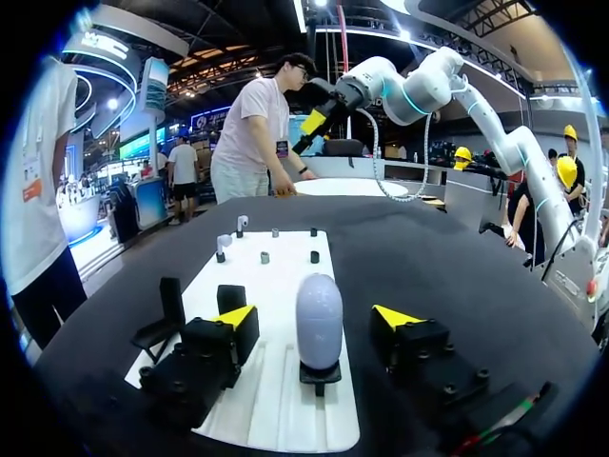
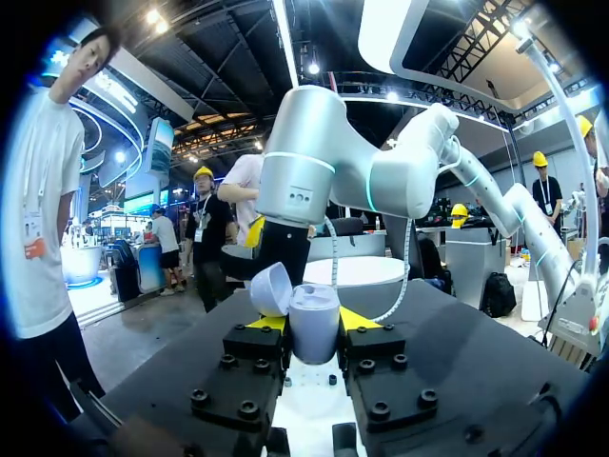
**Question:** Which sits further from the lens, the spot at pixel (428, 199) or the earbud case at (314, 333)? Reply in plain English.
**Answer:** The spot at pixel (428, 199) is farther.

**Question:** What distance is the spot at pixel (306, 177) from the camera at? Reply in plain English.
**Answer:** Its depth is about 22.6 cm.

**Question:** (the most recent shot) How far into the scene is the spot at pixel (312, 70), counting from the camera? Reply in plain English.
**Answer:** Its depth is about 217.2 cm.

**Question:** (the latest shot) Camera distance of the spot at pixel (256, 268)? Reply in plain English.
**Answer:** The depth is 24.1 cm.

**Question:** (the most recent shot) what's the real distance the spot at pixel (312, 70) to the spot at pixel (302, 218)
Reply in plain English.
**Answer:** Best guess: 300.3 cm.

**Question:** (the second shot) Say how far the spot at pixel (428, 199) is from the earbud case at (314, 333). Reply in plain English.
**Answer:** Somewhere around 23.3 cm.

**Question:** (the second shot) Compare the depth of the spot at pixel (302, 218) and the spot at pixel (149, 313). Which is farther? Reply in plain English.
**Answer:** The spot at pixel (149, 313), it's more distant.

